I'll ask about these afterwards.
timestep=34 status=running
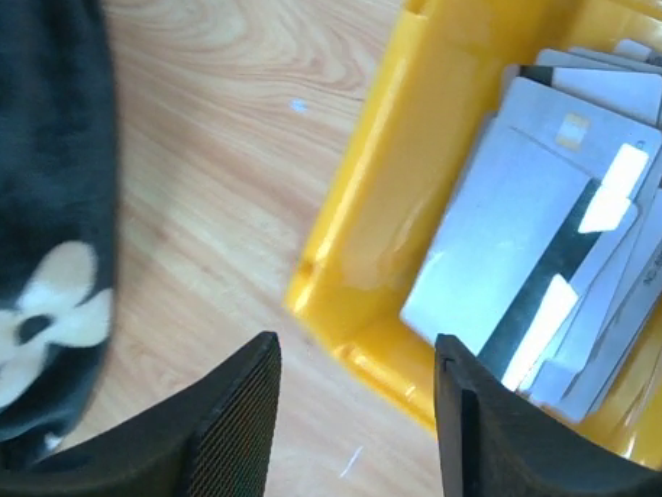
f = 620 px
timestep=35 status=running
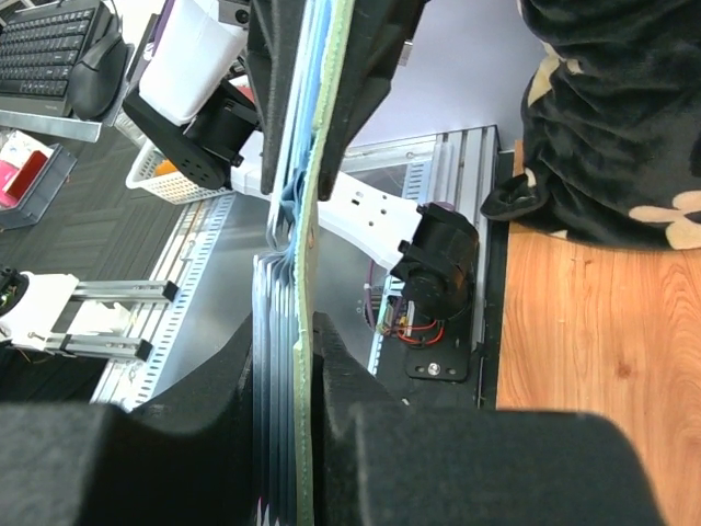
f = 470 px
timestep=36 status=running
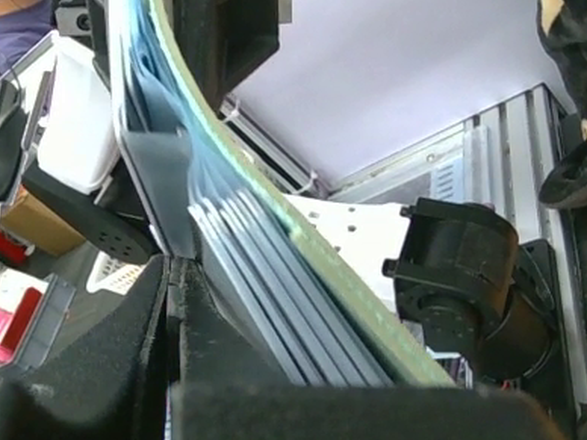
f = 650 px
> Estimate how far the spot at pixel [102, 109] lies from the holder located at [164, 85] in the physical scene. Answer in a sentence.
Going straight from the holder located at [164, 85] to the spot at pixel [102, 109] covers 0.302 metres.
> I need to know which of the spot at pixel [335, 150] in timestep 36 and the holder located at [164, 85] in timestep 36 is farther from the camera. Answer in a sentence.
Between the spot at pixel [335, 150] in timestep 36 and the holder located at [164, 85] in timestep 36, the greater distance from the camera belongs to the spot at pixel [335, 150] in timestep 36.
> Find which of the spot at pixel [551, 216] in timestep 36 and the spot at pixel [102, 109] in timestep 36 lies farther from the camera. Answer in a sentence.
In terms of distance to the camera, between the spot at pixel [551, 216] in timestep 36 and the spot at pixel [102, 109] in timestep 36 the larger belongs to the spot at pixel [551, 216] in timestep 36.
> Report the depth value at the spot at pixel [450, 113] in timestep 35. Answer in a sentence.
Along the camera's viewing axis, the spot at pixel [450, 113] in timestep 35 is 0.733 metres out.
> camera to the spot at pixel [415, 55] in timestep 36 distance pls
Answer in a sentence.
The spot at pixel [415, 55] in timestep 36 sits 0.709 metres from the camera.
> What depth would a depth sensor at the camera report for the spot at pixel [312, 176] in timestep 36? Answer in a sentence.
The spot at pixel [312, 176] in timestep 36 is at a depth of 0.853 metres.
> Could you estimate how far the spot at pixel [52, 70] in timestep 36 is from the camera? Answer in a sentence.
The spot at pixel [52, 70] in timestep 36 has a depth from the camera of 0.581 metres.
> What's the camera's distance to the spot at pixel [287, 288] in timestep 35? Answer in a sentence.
From the lens, the spot at pixel [287, 288] in timestep 35 is about 0.107 metres away.
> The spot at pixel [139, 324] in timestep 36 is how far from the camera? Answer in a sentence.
The distance from the camera to the spot at pixel [139, 324] in timestep 36 is 0.100 metres.
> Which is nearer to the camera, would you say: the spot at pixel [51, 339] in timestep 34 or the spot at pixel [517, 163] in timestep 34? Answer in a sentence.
Of the two, the spot at pixel [51, 339] in timestep 34 and the spot at pixel [517, 163] in timestep 34, the one nearest the camera is the spot at pixel [517, 163] in timestep 34.
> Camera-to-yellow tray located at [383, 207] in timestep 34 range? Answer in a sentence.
The distance from the camera to the yellow tray located at [383, 207] in timestep 34 is 0.206 metres.
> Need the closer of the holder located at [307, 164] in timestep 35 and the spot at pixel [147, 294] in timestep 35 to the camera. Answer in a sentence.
The holder located at [307, 164] in timestep 35 and the spot at pixel [147, 294] in timestep 35 differ in depth, and the closer of them is the holder located at [307, 164] in timestep 35.
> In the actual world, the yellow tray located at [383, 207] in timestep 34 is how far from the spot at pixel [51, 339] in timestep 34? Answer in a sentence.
The straight-line distance between the yellow tray located at [383, 207] in timestep 34 and the spot at pixel [51, 339] in timestep 34 is 0.257 metres.
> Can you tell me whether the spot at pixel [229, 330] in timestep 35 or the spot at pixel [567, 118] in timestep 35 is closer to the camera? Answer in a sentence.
Between the spot at pixel [229, 330] in timestep 35 and the spot at pixel [567, 118] in timestep 35, the one that comes first in depth is the spot at pixel [567, 118] in timestep 35.
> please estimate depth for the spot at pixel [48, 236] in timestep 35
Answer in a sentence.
Along the camera's viewing axis, the spot at pixel [48, 236] in timestep 35 is 2.828 metres out.
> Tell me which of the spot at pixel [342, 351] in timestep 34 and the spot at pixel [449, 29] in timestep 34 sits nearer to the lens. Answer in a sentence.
Of the spot at pixel [449, 29] in timestep 34 and the spot at pixel [342, 351] in timestep 34, the one nearer the lens is the spot at pixel [449, 29] in timestep 34.
